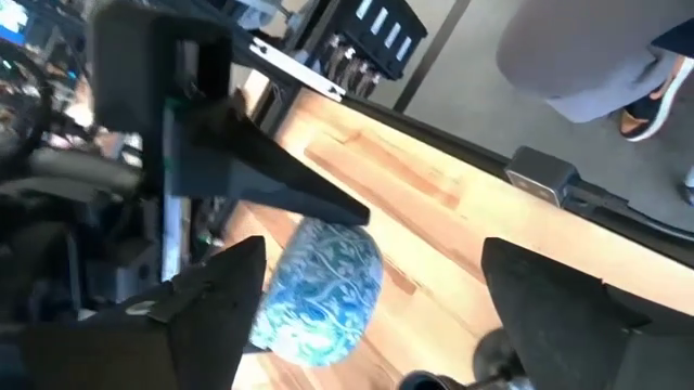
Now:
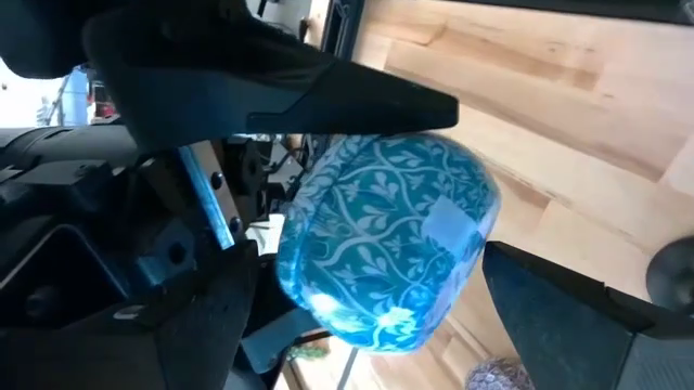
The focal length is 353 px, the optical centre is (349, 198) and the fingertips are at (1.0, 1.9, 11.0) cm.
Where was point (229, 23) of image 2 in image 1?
[237, 120]
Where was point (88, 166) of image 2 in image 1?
[98, 190]
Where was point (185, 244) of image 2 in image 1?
[150, 265]
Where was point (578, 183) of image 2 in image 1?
[437, 278]
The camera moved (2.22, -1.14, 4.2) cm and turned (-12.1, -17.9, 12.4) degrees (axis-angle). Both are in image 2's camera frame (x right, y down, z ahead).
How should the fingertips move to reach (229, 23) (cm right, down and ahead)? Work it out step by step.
In image 1: (237, 120)
Lens distortion: small
With the camera's turn undone = (237, 120) rotated by (12.1, 17.9, -12.4) degrees = (325, 59)
Shift in x = 325 - 229 = 96 px
Pixels from centre = 325 - 349 = -24 px
Depth = (focal length * move right - pixels from centre * move ahead) / shift = (353 * 2.22 - (-24) * 4.2) / 96 = (783.66 - (-100.8)) / 96 = 884.46 / 96 = 9.2 cm
Right of the camera = (x - centre x) * depth / focal length = (229 - 349) * 9.2 / 353 = -3.1 cm
Down from the camera = (y - centre y) * depth / focal length = (23 - 198) * 9.2 / 353 = -4.6 cm
Offset = (right, down, depth) - fingertips = (-3.1, -4.6, 9.2) - (1.0, 1.9, 11.0) = (-4.1, -6.5, -1.8) cm
Between the fingers? no
